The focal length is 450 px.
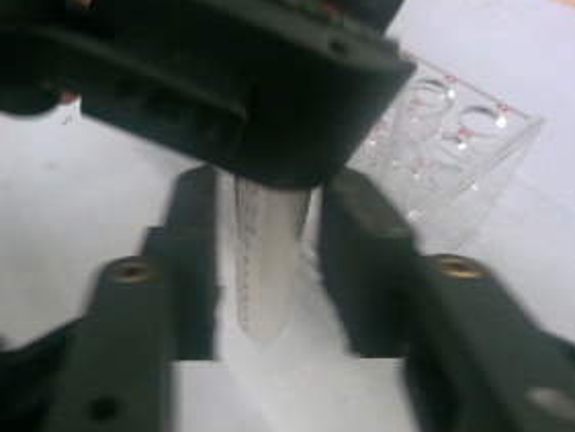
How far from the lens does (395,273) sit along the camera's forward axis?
3.15 inches

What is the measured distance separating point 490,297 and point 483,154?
116mm

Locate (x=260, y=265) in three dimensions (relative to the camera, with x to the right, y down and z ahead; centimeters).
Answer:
(-0.6, 1.1, 9.8)

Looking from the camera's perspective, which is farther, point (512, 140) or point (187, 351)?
point (512, 140)

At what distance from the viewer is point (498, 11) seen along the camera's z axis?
36.8cm

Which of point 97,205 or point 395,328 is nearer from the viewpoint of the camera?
point 395,328

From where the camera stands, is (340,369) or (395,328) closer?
(395,328)

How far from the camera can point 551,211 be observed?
0.248m

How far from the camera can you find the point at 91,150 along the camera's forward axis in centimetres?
26.6

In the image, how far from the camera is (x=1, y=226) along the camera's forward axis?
22.9 centimetres

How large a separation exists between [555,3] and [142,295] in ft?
1.409

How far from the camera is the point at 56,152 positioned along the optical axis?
0.264 metres

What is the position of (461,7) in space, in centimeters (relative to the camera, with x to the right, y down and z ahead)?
(13.9, -16.8, 37.1)

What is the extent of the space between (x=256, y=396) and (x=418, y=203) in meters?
0.101

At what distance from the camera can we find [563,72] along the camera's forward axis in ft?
1.052

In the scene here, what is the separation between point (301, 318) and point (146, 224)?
3.80 inches

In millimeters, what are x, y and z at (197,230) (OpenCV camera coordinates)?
(-16, 3, 79)

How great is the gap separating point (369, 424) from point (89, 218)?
0.562ft

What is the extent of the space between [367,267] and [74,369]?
0.049 metres

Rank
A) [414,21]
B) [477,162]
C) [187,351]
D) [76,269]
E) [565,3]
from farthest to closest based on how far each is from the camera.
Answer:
[565,3]
[414,21]
[76,269]
[477,162]
[187,351]

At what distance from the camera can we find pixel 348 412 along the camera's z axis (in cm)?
18.3

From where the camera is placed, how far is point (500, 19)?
0.362 meters

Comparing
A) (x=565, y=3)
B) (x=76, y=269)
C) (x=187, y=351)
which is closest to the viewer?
(x=187, y=351)
